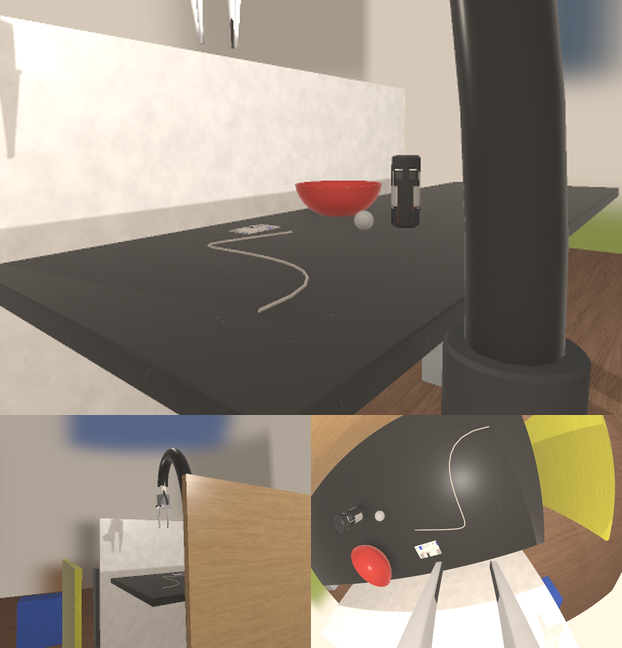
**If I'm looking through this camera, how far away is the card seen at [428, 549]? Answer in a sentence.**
The camera depth at the card seen at [428, 549] is 17.5 inches.

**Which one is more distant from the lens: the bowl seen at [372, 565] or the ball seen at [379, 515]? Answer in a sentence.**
From the camera's viewpoint, the farther of the bowl seen at [372, 565] and the ball seen at [379, 515] is the bowl.

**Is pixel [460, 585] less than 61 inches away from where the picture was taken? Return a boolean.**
True

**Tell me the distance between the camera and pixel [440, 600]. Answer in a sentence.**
From where the picture was taken, pixel [440, 600] is about 25.1 inches away.

